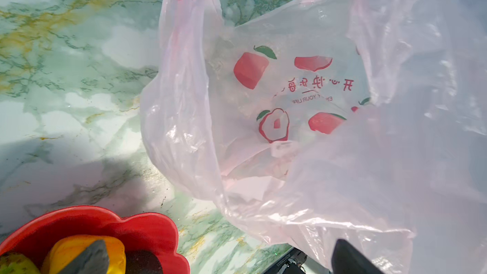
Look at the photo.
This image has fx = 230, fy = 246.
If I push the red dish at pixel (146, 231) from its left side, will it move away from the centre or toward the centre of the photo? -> toward the centre
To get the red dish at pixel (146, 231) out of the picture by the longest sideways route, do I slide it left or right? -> right
